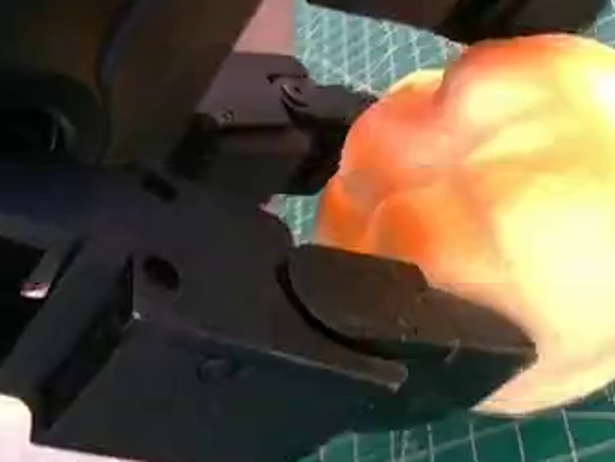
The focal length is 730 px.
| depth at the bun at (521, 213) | 0.100m |
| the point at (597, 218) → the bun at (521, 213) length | 0.011m |
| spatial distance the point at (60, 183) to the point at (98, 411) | 0.022m |
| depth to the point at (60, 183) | 0.068m |
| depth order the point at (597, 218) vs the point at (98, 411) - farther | The point at (597, 218) |
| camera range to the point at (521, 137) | 0.104m |
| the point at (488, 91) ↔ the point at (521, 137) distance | 0.009m |
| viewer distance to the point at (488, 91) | 0.108m |
